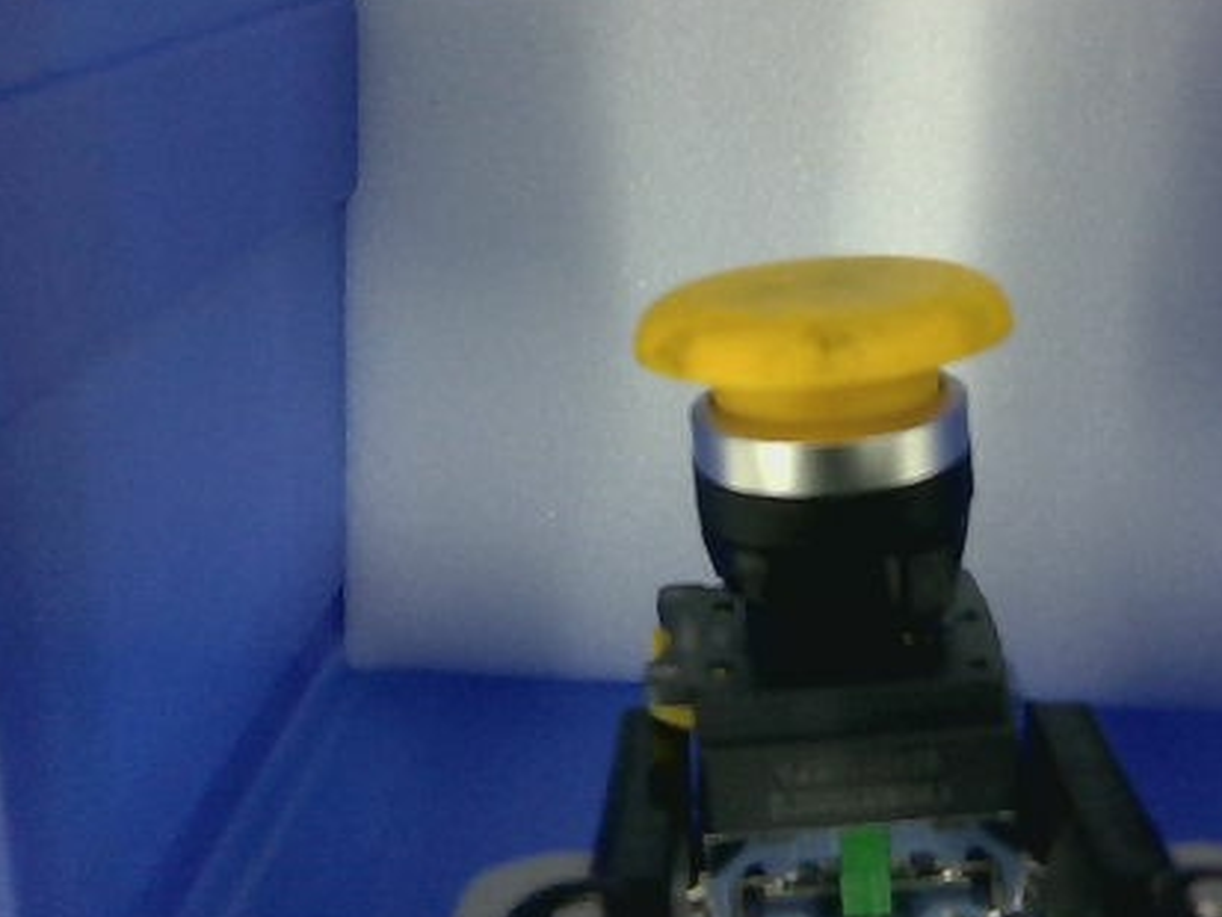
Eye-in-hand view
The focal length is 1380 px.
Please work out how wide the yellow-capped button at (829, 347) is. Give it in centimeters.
Maybe 3.7 centimeters.
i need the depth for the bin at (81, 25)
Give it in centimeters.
Around 14.5 centimeters.
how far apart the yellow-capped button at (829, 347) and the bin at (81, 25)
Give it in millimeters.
Straight line: 86 millimeters.
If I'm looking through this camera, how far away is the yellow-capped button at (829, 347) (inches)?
That's 5.6 inches.
